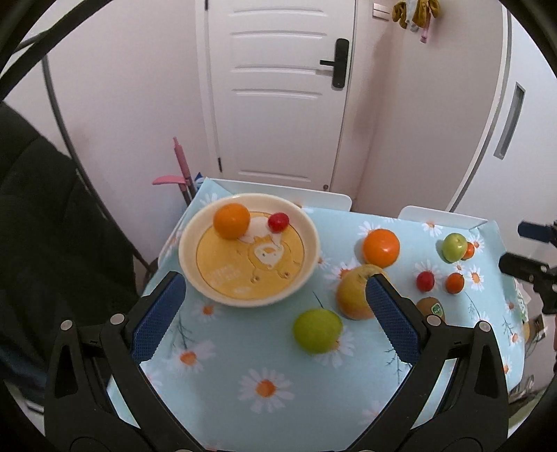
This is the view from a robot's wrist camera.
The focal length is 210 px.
Depth reading at the spot at [408, 323], in centimeters? Spell it out. -> Seven centimetres
Depth reading at the spot at [279, 50], in centimeters? Spell it out. -> Eighty-five centimetres
Depth reading at the spot at [197, 99], in centimeters? Spell it out. -> One hundred three centimetres
